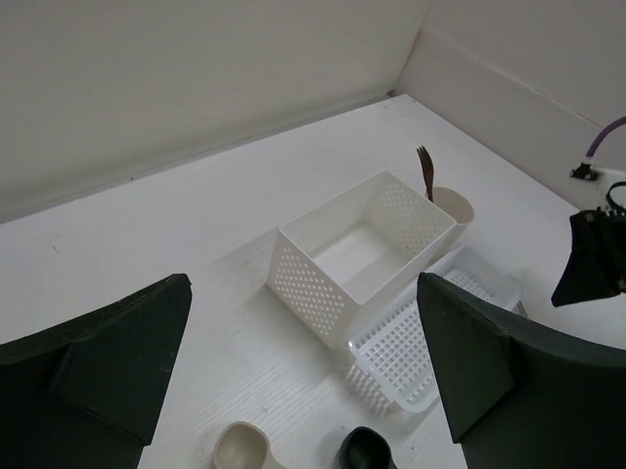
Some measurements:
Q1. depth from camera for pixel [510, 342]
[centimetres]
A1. about 8.0 cm

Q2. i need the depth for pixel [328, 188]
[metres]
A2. about 0.620 m

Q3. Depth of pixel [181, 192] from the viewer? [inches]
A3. about 21.2 in

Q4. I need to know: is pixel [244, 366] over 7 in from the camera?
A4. yes

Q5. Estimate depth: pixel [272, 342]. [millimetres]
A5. about 422 mm

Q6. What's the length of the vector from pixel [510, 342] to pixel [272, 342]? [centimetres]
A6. about 36.4 cm

